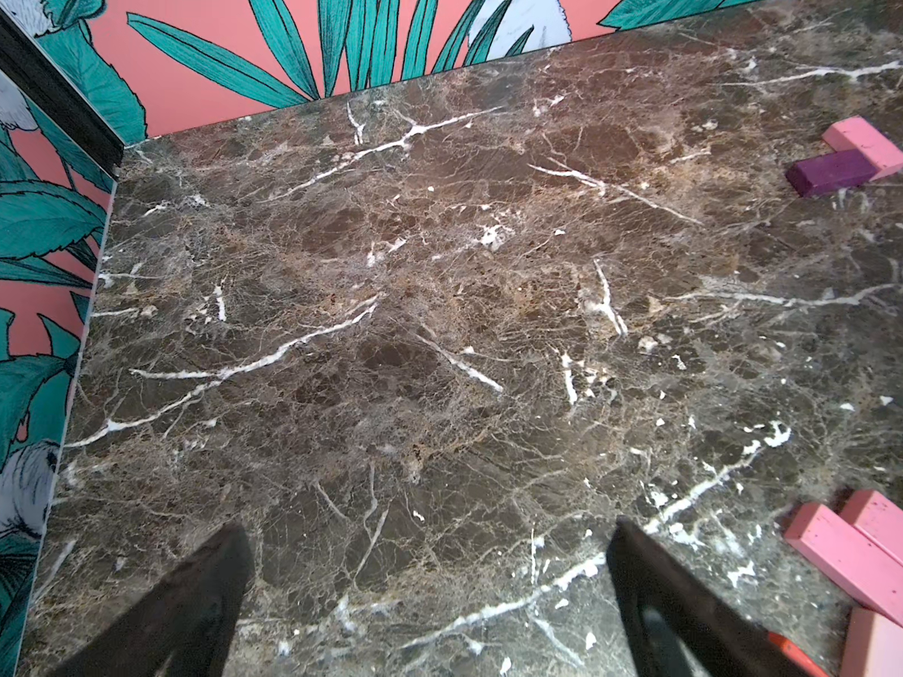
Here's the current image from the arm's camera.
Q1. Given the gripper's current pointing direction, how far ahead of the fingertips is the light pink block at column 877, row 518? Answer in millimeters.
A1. about 97 mm

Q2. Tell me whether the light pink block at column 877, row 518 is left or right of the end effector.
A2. right

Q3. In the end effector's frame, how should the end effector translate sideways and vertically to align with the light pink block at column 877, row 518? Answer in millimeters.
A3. right: 280 mm; down: 117 mm

